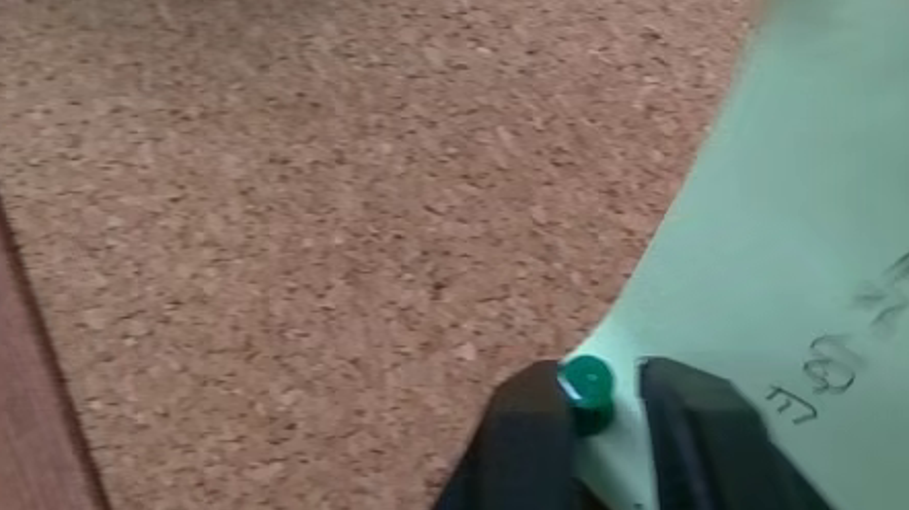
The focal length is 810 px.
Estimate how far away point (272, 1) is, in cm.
13.7
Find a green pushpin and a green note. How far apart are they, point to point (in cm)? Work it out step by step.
Green pushpin: at (589, 381), depth ≈ 10.1 cm
Green note: at (893, 362), depth ≈ 8.2 cm
Offset in the image plane ≈ 3.0 cm
Depth offset = 10.1 − 8.2 = 1.9 cm
Distance = √(offset in the image plane² + depth offset²) = √(3.0² + 1.9²) = 3.6 cm
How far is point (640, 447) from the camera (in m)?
0.104
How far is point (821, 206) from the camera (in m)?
0.088
